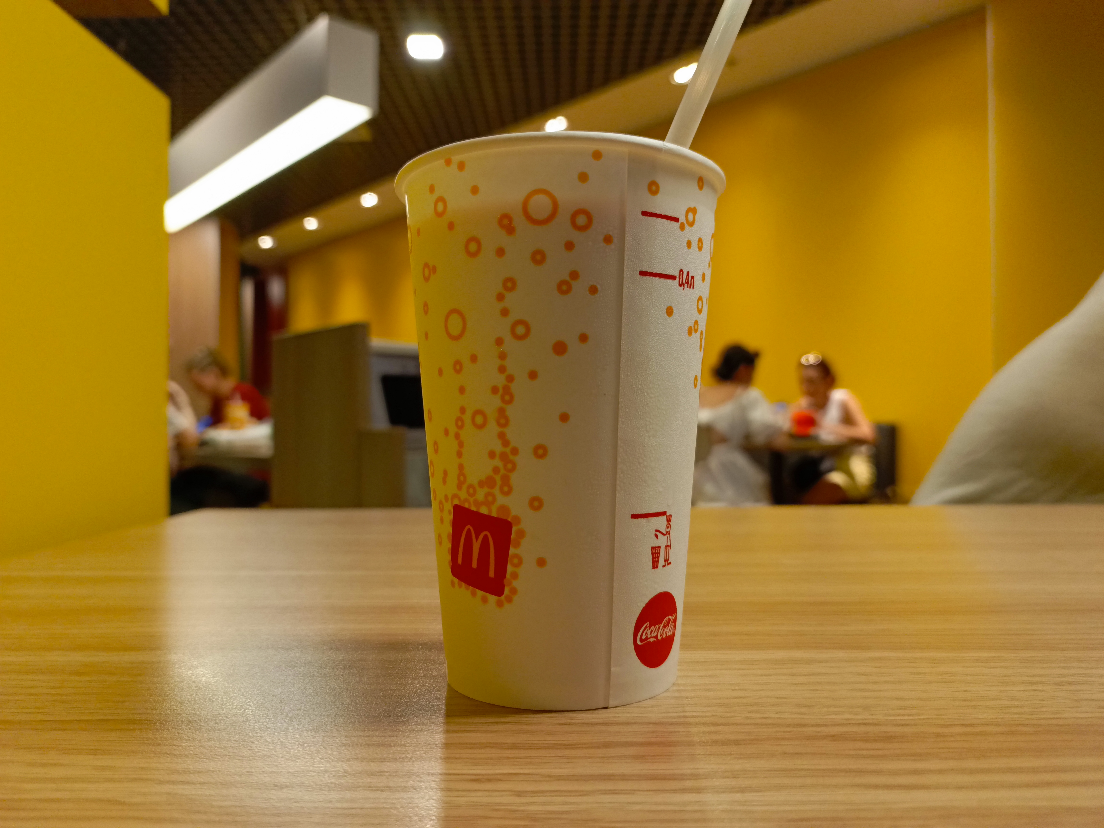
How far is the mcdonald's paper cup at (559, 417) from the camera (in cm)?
21.1
